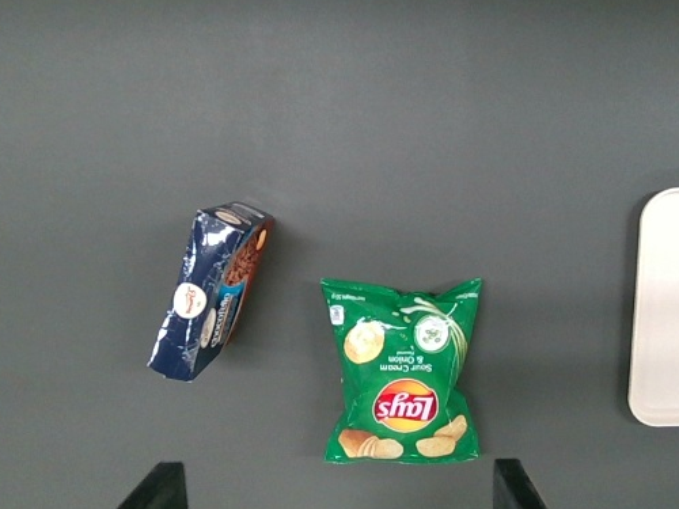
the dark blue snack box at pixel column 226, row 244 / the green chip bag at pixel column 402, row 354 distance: 19.6 cm
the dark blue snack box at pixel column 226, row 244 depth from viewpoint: 45.1 cm
